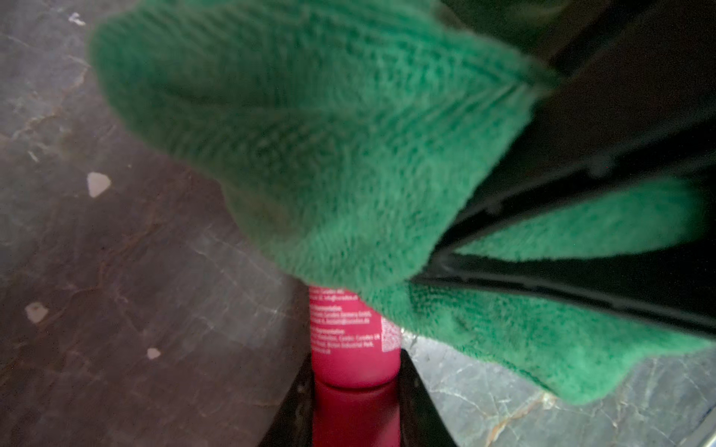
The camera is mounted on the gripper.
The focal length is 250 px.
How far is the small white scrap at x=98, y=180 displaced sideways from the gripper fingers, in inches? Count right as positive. -3.9
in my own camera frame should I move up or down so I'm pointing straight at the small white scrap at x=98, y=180 up
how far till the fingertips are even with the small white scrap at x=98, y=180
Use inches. 1.2
